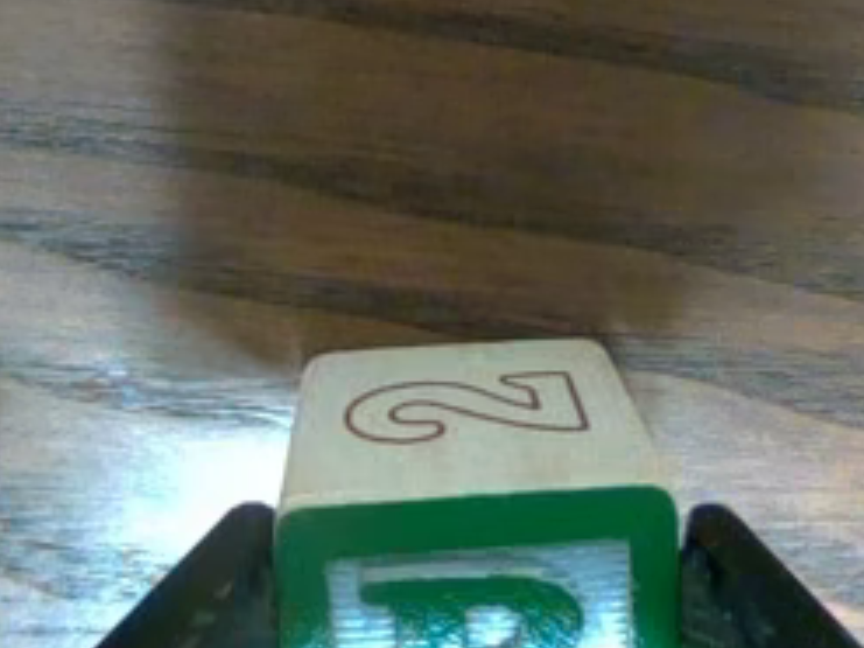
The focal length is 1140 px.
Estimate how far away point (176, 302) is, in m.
0.11
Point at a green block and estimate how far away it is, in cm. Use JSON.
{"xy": [477, 607], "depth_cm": 8.0}
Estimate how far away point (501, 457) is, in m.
0.09
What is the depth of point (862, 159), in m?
0.11
